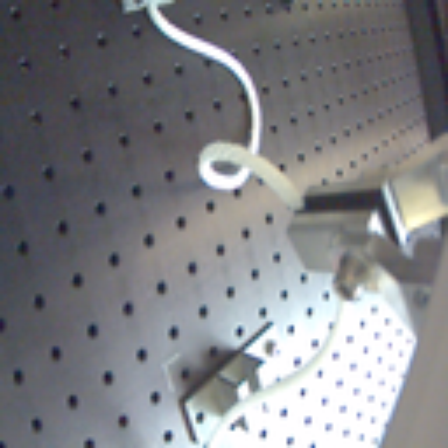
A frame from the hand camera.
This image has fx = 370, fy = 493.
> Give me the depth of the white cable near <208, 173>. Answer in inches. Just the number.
9.2
